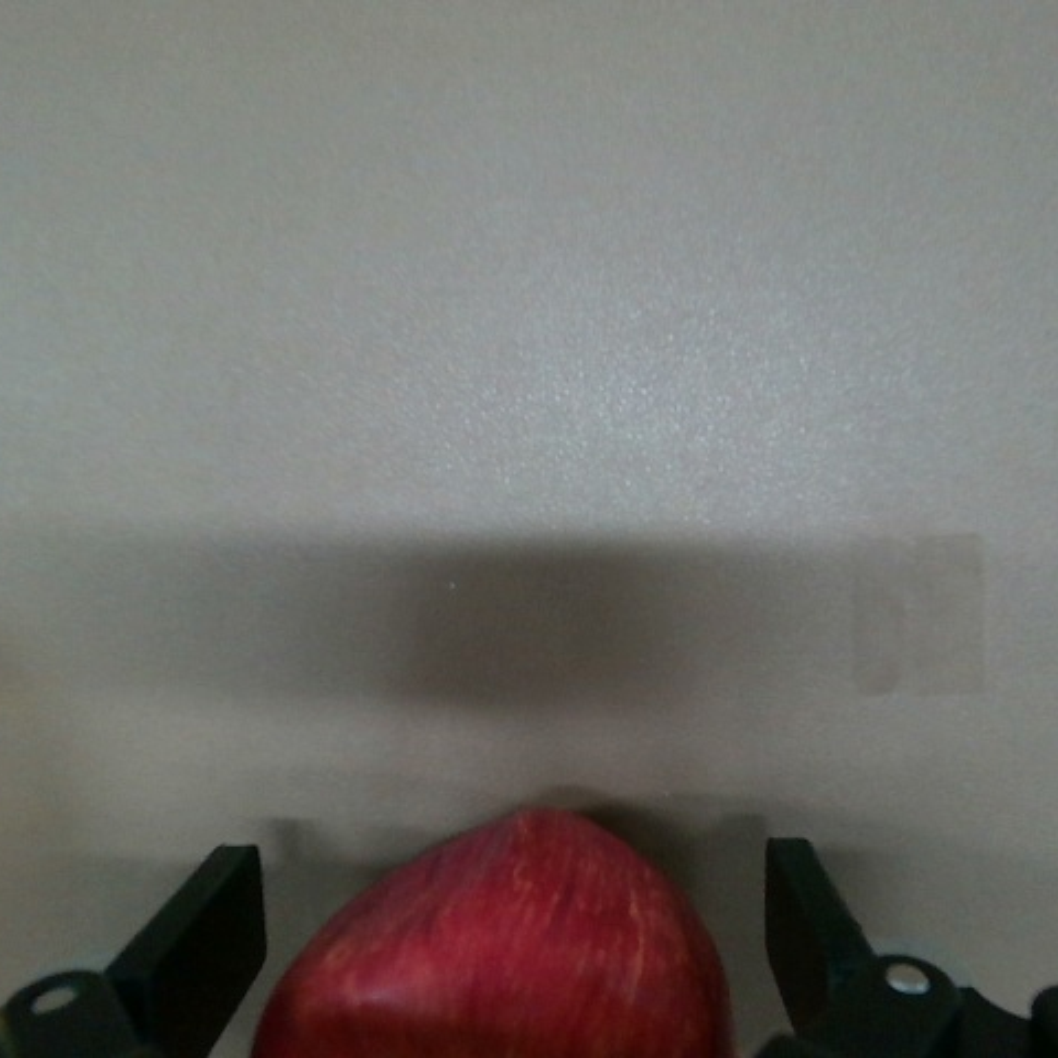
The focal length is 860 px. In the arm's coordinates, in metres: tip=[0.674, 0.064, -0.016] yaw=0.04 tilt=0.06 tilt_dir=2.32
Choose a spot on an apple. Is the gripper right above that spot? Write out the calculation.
Apple: at (530, 937)
Going straight down, the gripper lands at: (519, 861)
Error right in the picture ≈ 0.006 m
Error up in the picture ≈ 0.009 m (as if seen from straight overhead; perspective puts the point's pixel below the landing spot)
Picture right, in the arm's axes = (cos(yaw), sin(yaw)) = (cos(0.04), sin(0.04)) = (0.999, 0.040)
Picture up, in the arm's axes = (-sin(yaw), cos(yaw)) = (-0.040, 0.999)
Move = error right * picture right + error up * picture up = 0.006 * (0.999, 0.040) + 0.009 * (-0.040, 0.999) = (0.006, 0.009) m
New position = tip + move = (0.674, 0.064) + (0.006, 0.009) = (0.680, 0.073) m
Length of the move = sqrt(0.006^2 + 0.009^2) = 0.011 m
Lined up (within 0.02 m)? 0.011 < 0.02, so yes
